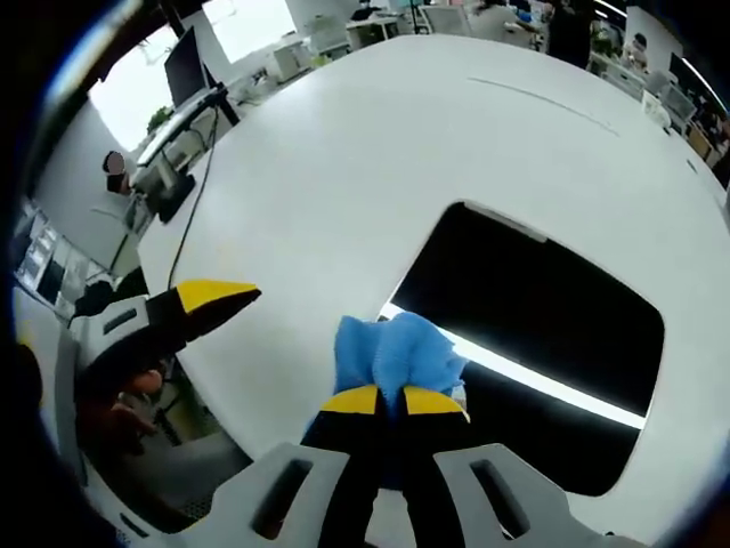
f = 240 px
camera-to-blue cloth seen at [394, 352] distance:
4 inches
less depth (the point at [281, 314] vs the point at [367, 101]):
the point at [281, 314]
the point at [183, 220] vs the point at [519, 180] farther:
the point at [183, 220]
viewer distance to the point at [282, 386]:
6 inches
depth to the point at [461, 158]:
8 inches
